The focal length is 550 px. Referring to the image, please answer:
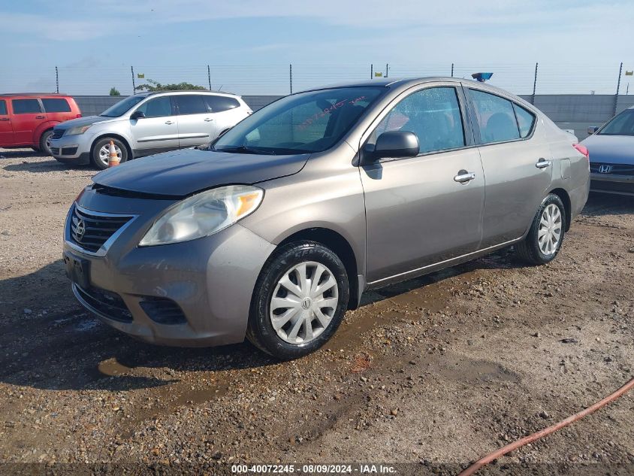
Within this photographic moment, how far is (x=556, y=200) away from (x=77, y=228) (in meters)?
4.16

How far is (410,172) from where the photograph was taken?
150 inches

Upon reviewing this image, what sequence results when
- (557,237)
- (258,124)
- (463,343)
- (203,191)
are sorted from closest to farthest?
(203,191) < (463,343) < (258,124) < (557,237)

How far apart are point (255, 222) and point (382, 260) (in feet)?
3.47

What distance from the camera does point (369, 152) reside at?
3590 mm

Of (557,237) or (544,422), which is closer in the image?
(544,422)

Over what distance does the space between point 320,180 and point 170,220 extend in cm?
94

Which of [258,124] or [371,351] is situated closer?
[371,351]

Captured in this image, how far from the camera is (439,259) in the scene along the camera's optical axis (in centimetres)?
416

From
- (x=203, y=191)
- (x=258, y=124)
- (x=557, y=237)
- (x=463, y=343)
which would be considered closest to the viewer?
(x=203, y=191)

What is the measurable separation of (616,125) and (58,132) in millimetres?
11498

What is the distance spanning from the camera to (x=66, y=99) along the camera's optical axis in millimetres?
15372

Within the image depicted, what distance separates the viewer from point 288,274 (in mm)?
3219

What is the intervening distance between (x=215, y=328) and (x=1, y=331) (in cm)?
180

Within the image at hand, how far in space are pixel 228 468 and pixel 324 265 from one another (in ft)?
4.42

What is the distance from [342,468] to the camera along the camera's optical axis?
7.91ft

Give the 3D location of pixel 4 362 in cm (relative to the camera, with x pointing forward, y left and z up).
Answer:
(337, 192, -76)

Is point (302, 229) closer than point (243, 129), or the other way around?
point (302, 229)

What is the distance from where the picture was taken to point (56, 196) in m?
8.96

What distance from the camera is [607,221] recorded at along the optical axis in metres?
7.27

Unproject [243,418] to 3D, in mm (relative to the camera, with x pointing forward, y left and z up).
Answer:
(2791, 375, -914)

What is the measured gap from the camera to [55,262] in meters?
5.37

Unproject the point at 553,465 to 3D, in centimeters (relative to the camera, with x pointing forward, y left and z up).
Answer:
(243, -105, -100)
